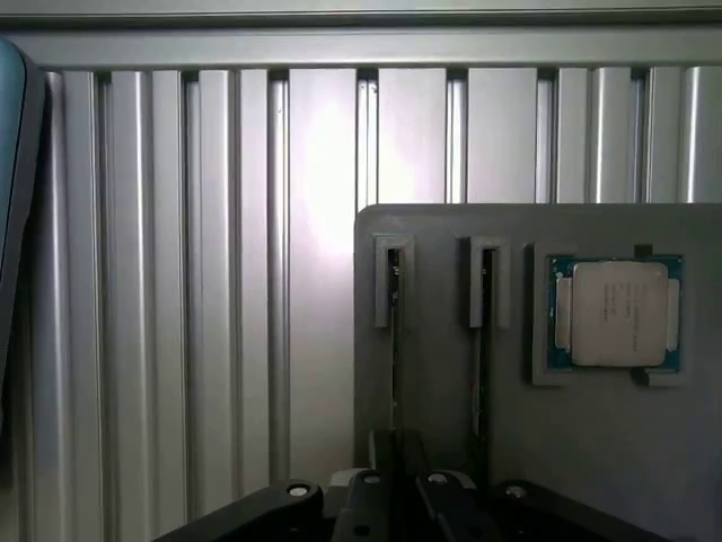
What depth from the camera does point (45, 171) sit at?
0.662 feet

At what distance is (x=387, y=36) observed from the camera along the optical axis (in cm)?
19.2

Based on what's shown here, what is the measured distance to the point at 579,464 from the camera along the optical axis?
0.615 ft

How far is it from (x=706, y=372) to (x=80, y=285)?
0.277 metres

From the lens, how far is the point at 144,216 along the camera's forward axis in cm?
20.1

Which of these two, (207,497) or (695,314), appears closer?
(695,314)

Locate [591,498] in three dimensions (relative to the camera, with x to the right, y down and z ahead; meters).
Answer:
(0.099, 0.095, 0.188)

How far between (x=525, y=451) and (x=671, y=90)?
167mm

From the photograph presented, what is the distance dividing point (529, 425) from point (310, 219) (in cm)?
12.9

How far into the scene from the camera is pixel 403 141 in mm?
194

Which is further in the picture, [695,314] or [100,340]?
[100,340]

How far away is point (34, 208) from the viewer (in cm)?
20.2

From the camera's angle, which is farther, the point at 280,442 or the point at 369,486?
the point at 280,442

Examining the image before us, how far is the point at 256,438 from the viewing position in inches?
7.95

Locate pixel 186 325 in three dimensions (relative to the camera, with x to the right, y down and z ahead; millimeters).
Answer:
(-79, 23, 203)

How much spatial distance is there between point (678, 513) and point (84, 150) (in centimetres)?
30.6

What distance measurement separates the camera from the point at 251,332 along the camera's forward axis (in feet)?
0.658

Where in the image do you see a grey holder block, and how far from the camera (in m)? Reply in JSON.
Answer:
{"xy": [586, 451], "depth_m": 0.187}
